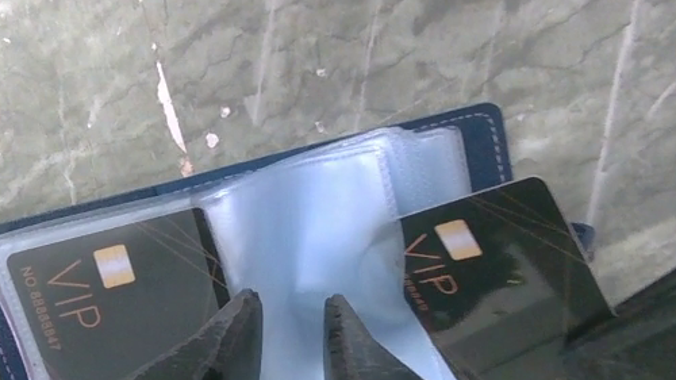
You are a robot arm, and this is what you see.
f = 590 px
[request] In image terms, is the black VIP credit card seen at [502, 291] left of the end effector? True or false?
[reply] false
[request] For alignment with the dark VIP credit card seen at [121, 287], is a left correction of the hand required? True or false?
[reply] true
